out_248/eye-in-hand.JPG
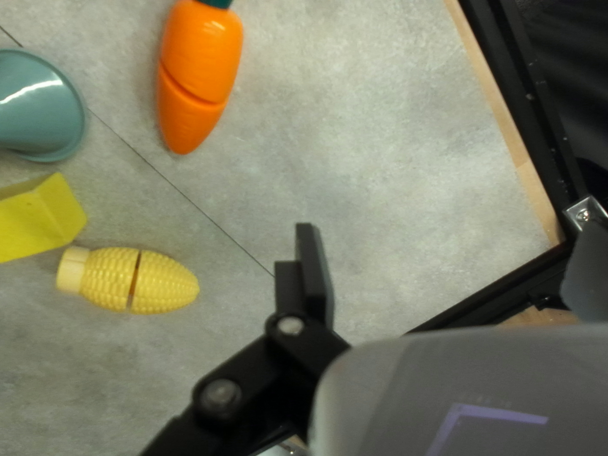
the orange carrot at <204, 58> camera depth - 18.6 centimeters
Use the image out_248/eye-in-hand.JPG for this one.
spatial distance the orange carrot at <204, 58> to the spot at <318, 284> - 11.9 centimeters
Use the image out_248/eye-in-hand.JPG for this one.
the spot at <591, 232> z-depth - 14.6 centimeters
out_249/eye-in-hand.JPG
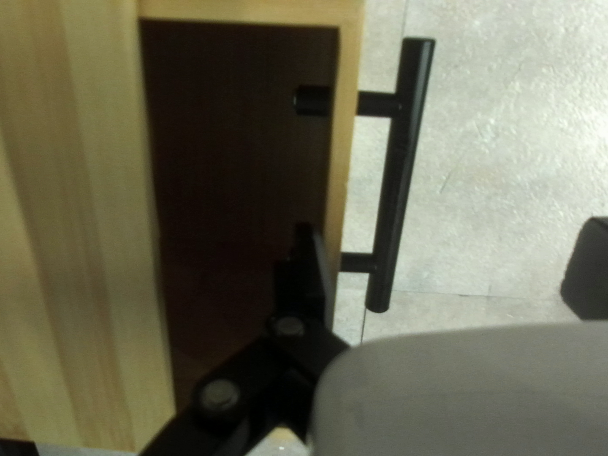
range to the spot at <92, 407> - 16.1 centimeters
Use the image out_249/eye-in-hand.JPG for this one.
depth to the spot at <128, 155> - 11.5 centimeters
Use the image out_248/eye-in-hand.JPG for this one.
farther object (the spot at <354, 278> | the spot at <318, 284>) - the spot at <354, 278>
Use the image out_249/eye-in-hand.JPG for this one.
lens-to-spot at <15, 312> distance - 14.1 centimeters
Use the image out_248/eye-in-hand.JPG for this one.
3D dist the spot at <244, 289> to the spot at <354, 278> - 7.5 centimeters
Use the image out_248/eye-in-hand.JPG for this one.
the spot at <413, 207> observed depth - 28.8 centimeters
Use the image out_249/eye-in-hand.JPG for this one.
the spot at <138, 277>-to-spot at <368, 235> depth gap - 17.2 centimeters
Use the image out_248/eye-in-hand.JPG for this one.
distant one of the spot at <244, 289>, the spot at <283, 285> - the spot at <244, 289>
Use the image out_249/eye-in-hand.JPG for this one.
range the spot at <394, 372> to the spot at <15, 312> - 12.5 centimeters
